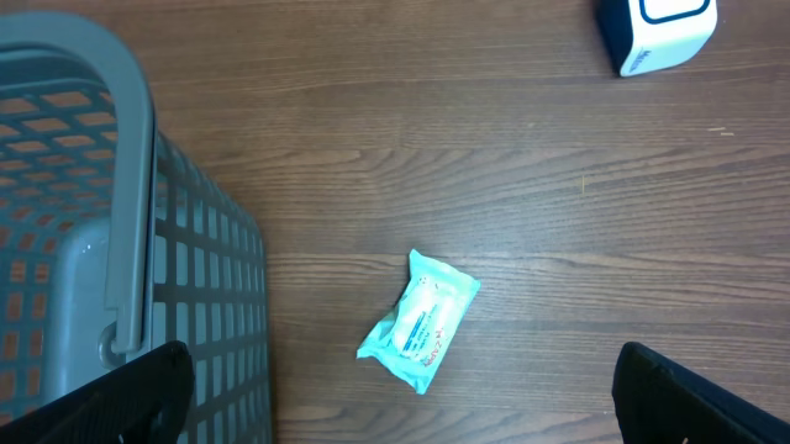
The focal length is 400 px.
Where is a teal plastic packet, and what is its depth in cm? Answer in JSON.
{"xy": [407, 341], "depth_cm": 39.7}
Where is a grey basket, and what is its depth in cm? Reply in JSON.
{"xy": [132, 246], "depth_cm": 17.0}
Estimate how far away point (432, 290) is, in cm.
40.7
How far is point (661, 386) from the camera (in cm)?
7.5
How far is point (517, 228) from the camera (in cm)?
44.4
